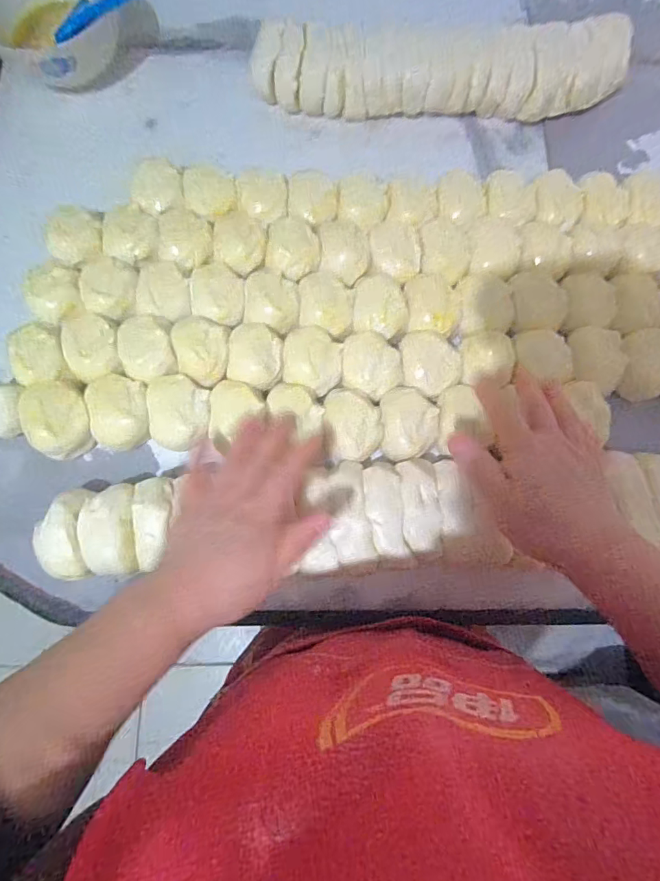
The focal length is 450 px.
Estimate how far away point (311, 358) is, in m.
0.377
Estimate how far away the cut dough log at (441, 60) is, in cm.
47.1
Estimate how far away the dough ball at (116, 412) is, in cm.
38.6
